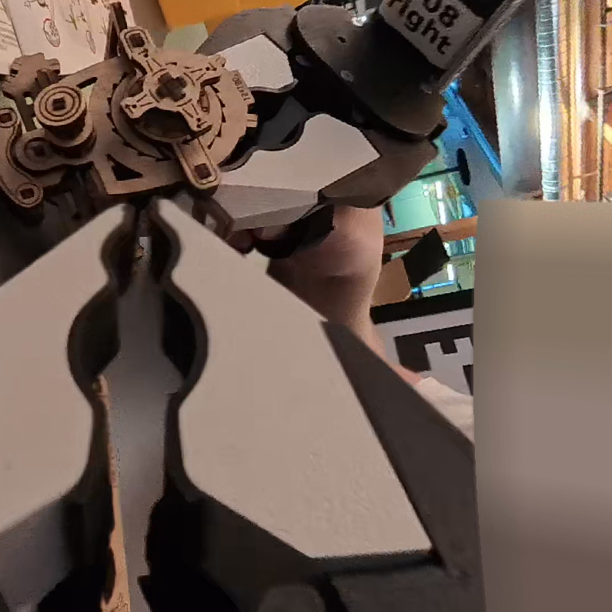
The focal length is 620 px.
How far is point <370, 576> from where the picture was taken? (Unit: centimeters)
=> Approximately 6.9 centimeters
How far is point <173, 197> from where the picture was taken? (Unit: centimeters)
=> Approximately 16.0 centimeters
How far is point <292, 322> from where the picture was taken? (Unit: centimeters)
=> Approximately 9.8 centimeters
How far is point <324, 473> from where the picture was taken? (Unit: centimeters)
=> Approximately 7.7 centimeters
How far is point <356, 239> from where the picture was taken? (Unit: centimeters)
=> Approximately 30.3 centimeters
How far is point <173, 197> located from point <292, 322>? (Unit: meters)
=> Approximately 0.077 meters
